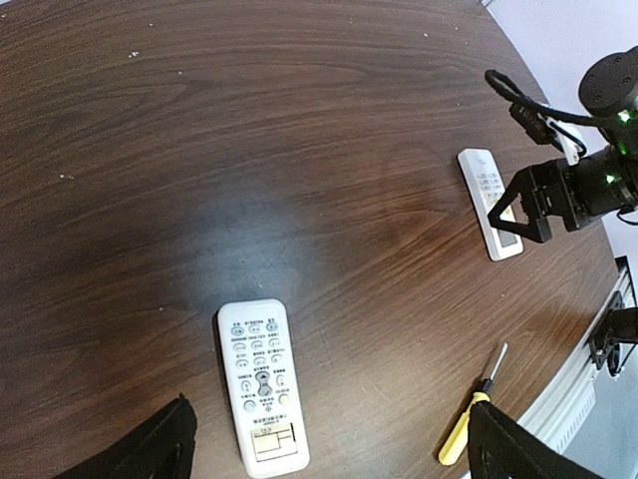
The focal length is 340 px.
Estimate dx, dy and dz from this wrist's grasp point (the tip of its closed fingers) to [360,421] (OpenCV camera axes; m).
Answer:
(0.027, 0.093, 0.166)

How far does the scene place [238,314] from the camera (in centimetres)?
22.3

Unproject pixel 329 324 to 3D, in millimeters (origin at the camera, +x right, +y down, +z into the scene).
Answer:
(1, 61, 270)

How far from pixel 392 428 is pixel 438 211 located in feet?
0.73

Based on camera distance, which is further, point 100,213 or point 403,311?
point 403,311

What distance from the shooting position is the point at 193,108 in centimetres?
26.7

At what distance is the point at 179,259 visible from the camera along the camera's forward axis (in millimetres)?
236

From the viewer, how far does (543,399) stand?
1.164 ft

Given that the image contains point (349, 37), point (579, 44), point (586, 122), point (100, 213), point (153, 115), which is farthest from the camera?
point (579, 44)

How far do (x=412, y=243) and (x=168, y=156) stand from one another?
236 millimetres

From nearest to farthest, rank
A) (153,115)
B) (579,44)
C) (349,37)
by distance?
(153,115) < (349,37) < (579,44)

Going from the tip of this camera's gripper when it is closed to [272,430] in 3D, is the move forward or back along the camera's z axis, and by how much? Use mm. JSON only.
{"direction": "forward", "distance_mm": 118}

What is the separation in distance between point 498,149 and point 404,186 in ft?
0.68

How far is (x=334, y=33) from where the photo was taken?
35.7cm

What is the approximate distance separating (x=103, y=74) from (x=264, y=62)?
0.17m

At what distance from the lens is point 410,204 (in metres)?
0.33

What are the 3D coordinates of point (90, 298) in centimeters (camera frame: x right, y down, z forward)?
(-17.4, 3.6, 20.2)

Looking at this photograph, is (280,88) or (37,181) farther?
(280,88)

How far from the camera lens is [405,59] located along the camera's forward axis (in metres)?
0.40

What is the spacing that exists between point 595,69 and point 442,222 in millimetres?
217

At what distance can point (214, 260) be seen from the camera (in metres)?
0.25

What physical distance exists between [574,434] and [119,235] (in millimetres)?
637

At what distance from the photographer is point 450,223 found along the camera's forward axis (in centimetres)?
34.8

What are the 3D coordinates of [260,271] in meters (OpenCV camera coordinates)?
(-0.052, 0.017, 0.258)

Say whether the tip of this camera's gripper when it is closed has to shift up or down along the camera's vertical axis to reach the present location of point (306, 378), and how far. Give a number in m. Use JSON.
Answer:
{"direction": "down", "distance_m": 0.049}

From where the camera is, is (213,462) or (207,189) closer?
(213,462)

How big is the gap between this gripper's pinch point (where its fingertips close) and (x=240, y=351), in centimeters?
13.9
